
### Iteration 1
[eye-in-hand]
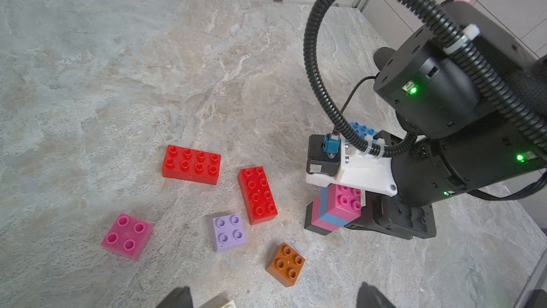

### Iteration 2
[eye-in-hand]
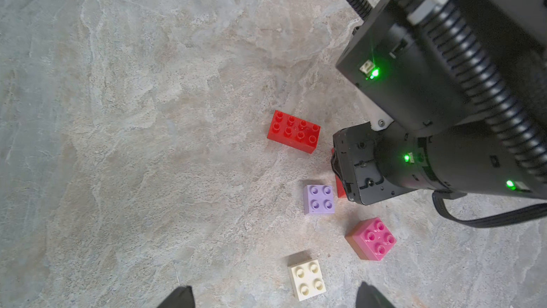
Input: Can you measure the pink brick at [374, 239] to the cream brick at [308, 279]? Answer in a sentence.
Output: I'd say 7.9 centimetres.
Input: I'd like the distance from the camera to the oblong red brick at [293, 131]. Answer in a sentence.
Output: The depth is 29.1 centimetres.
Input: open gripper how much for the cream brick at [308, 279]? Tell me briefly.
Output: 3.4 centimetres
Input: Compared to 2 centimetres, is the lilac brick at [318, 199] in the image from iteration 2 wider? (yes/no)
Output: yes
